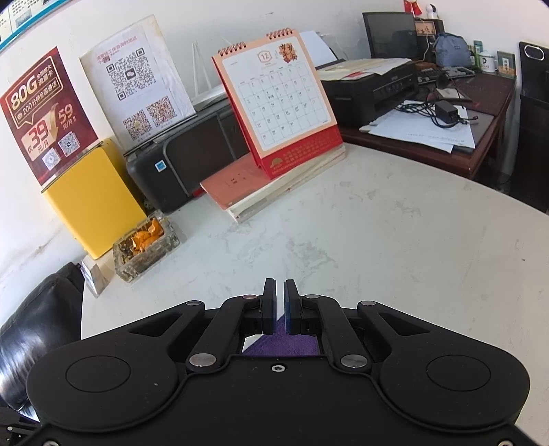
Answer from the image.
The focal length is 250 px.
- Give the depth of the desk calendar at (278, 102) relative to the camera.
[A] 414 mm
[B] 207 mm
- [A]
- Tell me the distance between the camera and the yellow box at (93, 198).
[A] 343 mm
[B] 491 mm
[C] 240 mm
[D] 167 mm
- [B]
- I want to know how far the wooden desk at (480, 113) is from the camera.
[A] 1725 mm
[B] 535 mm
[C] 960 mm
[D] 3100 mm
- [B]
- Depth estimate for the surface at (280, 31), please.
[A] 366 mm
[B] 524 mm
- [A]
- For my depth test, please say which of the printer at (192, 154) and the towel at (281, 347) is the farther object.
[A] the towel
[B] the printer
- [B]
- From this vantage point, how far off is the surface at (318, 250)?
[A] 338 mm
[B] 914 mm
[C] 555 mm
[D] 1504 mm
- [A]
